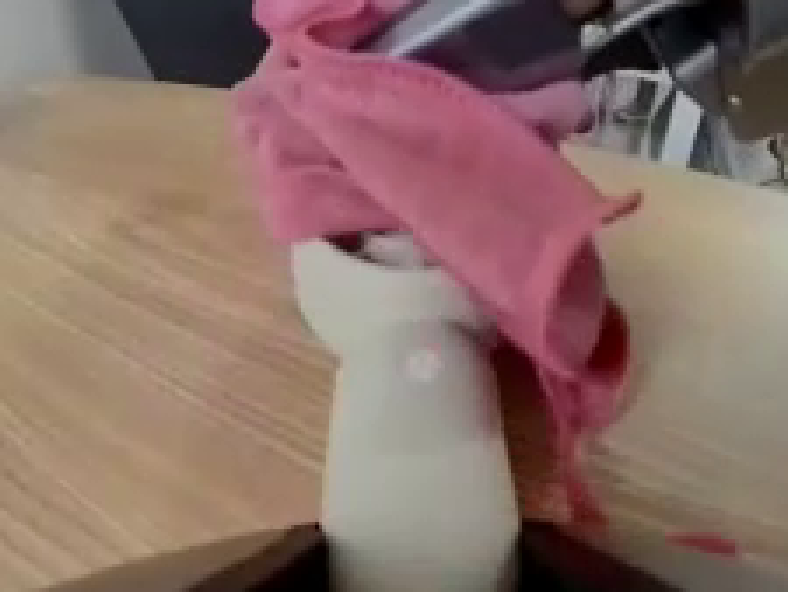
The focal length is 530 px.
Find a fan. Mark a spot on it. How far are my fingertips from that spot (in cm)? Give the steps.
Where the fingertips would meet: pixel (465, 520), depth ≈ 11.0 cm
Fan: pixel (415, 478), depth ≈ 10.1 cm
Ahead = object depth - fingertip depth = 10.1 - 11.0 = -0.9 cm
Right of the fingertips ≈ -1.1 cm
Down from the fingertips ≈ -1.3 cm
Total distance = √(ahead² + right² + down²) = √((-0.9)² + (-1.1)² + (-1.3)²) = 1.9 cm
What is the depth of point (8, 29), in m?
0.47
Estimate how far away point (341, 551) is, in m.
0.10
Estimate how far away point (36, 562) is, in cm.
10.3
